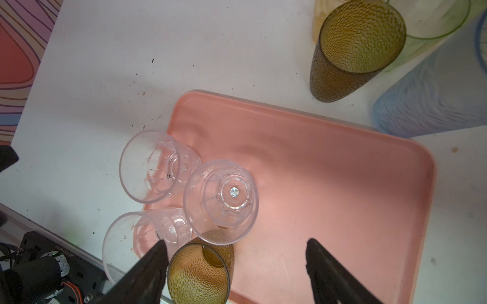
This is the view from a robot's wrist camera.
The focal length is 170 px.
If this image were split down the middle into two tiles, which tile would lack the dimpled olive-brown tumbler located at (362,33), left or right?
Left
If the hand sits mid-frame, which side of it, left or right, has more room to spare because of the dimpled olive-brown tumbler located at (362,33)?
Left
